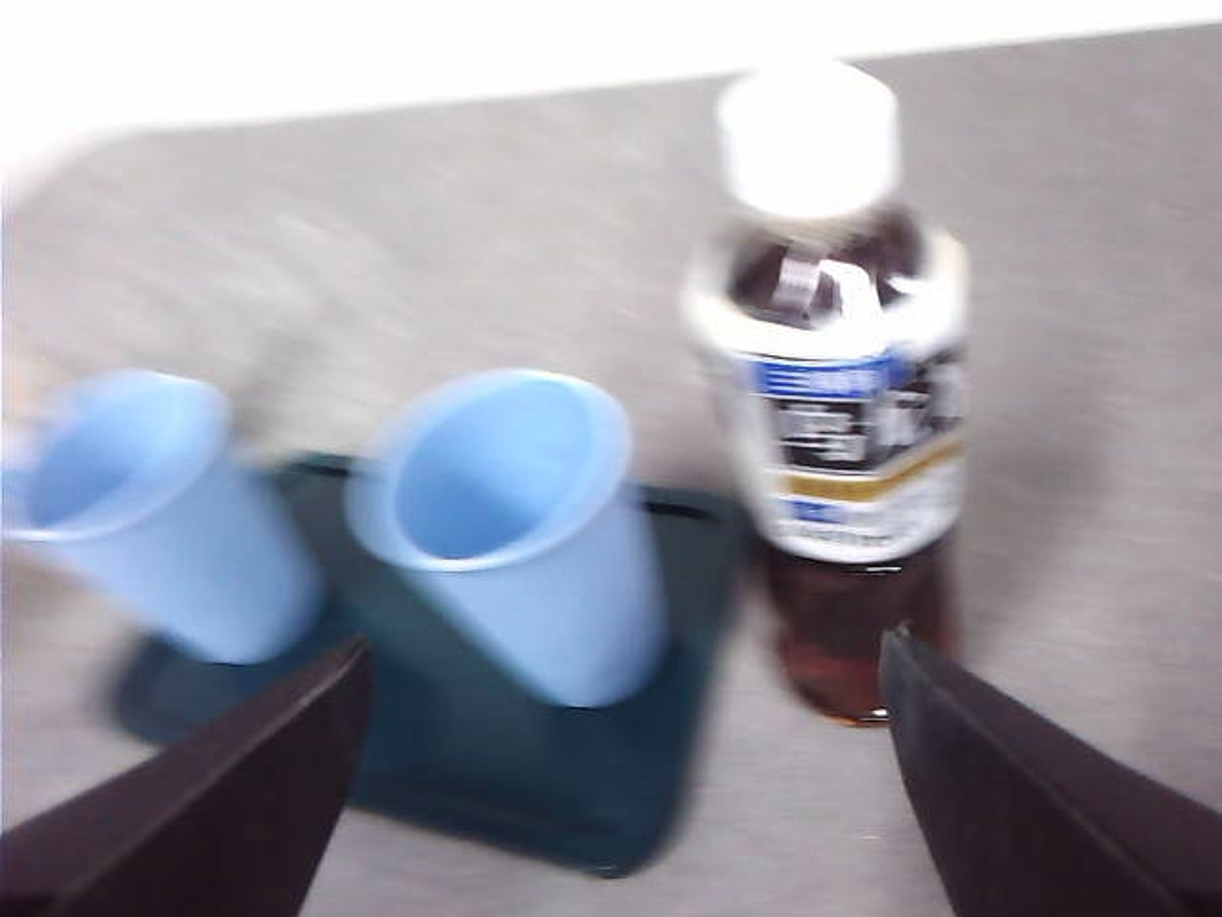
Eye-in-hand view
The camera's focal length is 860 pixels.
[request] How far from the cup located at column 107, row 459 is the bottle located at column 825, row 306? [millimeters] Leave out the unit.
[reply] 312
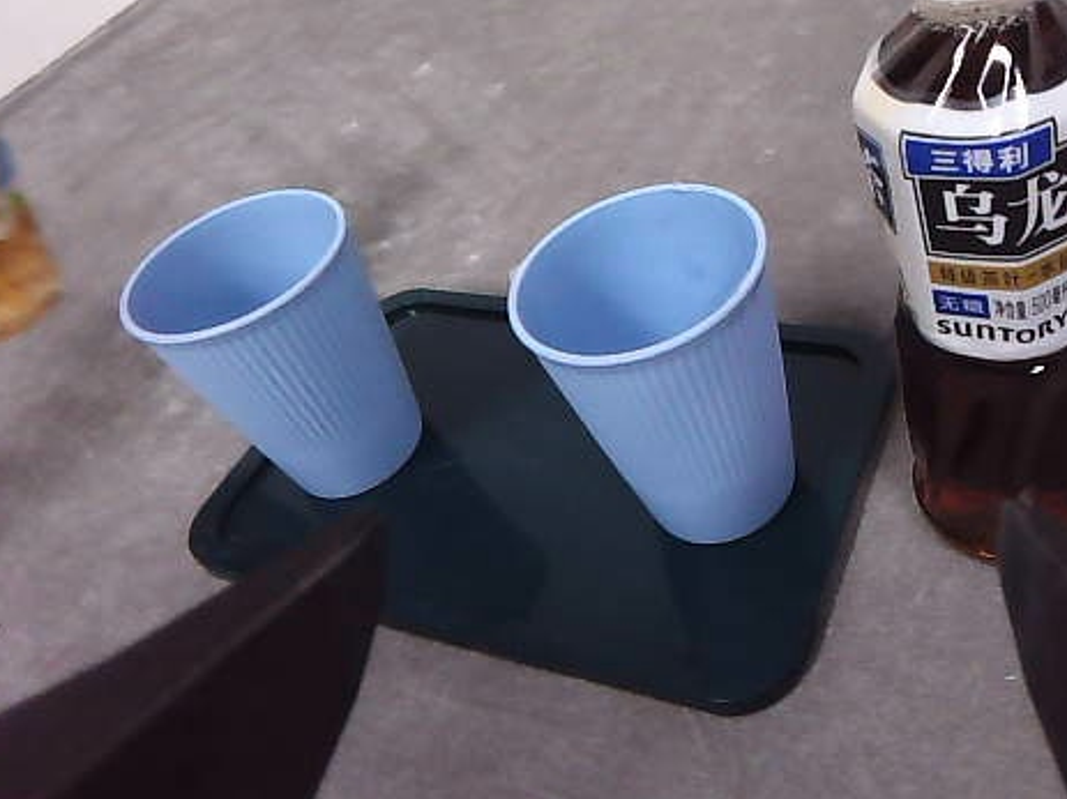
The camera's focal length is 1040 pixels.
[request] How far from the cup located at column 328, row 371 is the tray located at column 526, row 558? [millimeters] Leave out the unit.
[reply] 100
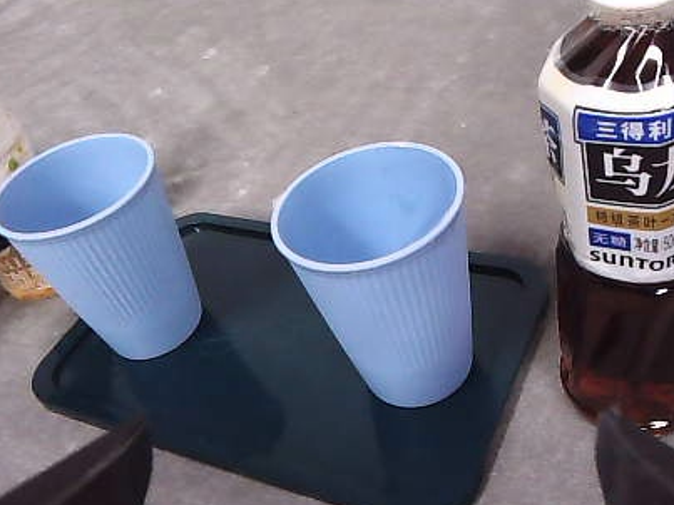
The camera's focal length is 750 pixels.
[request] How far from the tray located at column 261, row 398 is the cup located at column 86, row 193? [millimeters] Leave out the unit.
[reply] 150
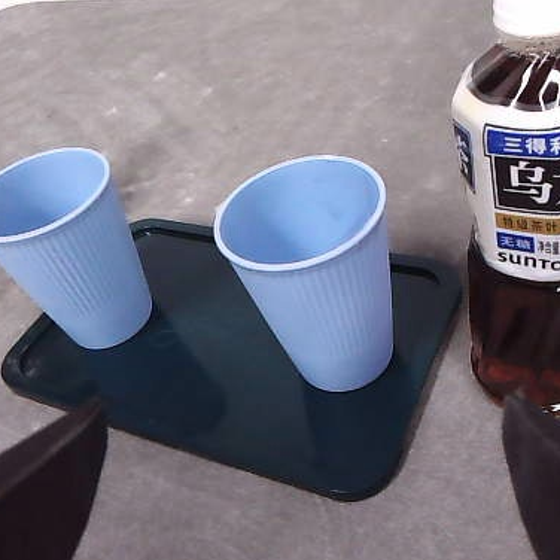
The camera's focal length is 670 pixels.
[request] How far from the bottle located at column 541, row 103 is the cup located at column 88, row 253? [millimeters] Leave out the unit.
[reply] 254
